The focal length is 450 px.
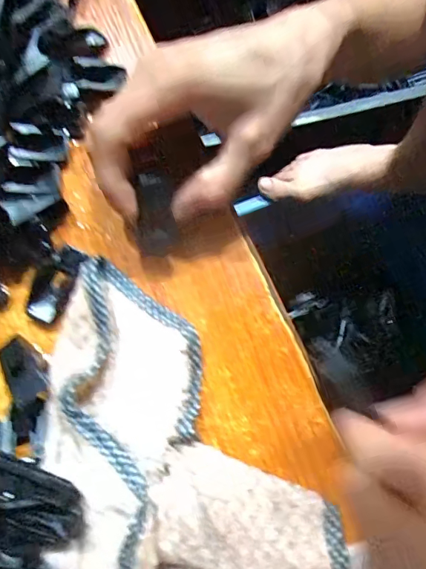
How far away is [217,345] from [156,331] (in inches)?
1.24

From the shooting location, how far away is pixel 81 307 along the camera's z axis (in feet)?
0.74

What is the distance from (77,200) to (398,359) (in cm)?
52.6

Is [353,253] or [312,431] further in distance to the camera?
[353,253]

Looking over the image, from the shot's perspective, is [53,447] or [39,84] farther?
[39,84]

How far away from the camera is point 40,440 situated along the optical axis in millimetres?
210

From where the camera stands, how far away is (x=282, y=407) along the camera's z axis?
21.7 cm

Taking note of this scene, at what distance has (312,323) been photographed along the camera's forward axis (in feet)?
2.15

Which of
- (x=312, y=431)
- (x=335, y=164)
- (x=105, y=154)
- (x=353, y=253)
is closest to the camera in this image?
(x=105, y=154)

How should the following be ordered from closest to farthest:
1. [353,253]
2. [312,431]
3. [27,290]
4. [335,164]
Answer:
1. [312,431]
2. [27,290]
3. [335,164]
4. [353,253]

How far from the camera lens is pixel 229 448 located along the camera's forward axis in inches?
8.49

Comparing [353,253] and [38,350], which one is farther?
[353,253]

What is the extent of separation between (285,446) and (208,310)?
0.07 meters

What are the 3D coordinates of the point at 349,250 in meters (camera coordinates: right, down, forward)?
(0.199, -0.049, 0.654)

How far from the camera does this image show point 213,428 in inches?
8.59

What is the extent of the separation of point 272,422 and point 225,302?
6.3 cm

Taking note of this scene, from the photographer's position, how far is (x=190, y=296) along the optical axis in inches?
9.14

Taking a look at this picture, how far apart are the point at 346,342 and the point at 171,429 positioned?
489mm

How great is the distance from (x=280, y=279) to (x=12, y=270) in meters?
0.48

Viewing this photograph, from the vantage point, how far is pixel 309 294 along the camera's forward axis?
67.1 cm

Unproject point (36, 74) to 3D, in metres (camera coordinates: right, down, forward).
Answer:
(-0.097, -0.115, 0.246)

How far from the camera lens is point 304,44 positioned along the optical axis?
0.20m

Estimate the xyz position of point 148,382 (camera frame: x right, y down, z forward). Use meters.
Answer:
(-0.031, 0.048, 0.217)
